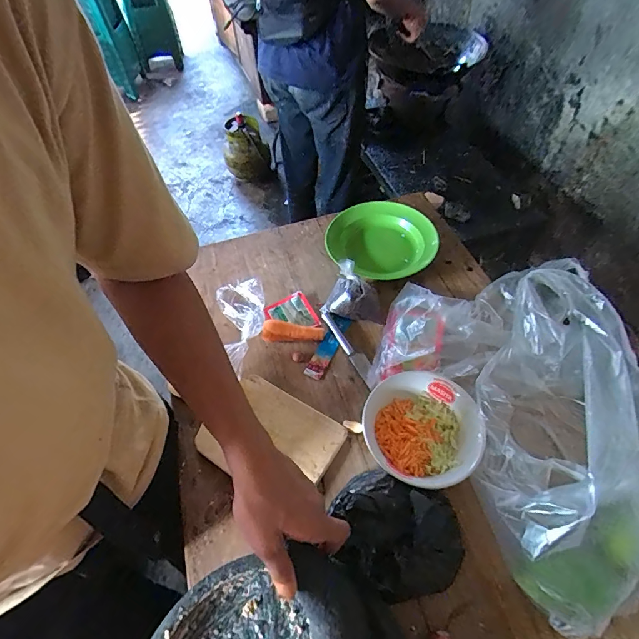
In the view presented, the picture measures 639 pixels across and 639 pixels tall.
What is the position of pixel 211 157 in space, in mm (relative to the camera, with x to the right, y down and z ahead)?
(-666, -1002, 2447)

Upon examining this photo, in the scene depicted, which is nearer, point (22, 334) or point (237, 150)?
point (22, 334)

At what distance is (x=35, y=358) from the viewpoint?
0.757 ft

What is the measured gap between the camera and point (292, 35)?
3.352 feet

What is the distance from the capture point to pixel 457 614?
453 mm

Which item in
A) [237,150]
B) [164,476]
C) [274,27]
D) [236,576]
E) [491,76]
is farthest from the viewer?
[237,150]

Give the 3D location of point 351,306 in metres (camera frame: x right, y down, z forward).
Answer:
(0.055, -0.022, 0.685)

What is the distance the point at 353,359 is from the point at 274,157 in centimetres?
188.8

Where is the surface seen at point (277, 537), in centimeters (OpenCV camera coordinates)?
(-3.8, 19.7, 35.8)

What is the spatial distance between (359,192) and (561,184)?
0.726 meters

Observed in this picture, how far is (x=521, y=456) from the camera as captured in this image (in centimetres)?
46.9

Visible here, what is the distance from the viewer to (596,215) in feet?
4.313

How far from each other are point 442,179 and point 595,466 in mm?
1076

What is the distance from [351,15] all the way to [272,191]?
3.676ft

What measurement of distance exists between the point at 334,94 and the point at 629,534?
1.141 m

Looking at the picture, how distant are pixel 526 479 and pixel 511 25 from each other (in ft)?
5.027

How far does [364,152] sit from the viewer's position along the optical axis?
1.428m

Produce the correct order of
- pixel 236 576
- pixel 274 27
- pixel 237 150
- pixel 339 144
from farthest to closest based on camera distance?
pixel 237 150 > pixel 339 144 > pixel 274 27 > pixel 236 576

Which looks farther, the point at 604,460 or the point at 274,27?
the point at 274,27

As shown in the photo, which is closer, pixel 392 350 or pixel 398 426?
pixel 398 426

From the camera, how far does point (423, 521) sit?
43.8cm

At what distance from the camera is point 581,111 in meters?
1.325

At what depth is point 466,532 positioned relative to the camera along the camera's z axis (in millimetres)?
489
